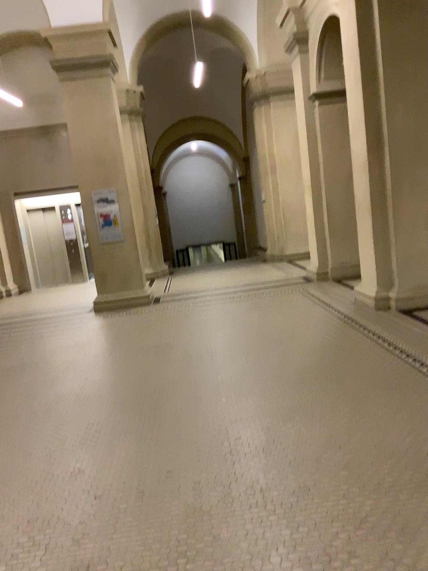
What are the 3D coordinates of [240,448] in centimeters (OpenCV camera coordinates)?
(17, 102, 286)

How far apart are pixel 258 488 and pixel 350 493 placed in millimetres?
455

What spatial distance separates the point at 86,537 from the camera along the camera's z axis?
2.23 metres

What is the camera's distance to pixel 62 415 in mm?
3707

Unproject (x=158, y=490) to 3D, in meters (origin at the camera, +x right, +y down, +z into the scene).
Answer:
(-0.29, 1.13, 2.53)

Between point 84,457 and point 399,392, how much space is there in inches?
85.3

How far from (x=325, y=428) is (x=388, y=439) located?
38 centimetres

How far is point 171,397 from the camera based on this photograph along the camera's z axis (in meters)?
3.78

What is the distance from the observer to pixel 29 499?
8.58ft

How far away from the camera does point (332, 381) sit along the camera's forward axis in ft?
12.0

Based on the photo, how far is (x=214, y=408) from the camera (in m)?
3.48

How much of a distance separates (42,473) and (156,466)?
72cm

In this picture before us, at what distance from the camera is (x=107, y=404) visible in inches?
150

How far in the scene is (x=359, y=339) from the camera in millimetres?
4520

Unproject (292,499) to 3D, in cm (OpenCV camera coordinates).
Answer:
(39, 108, 231)

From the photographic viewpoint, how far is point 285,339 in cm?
483
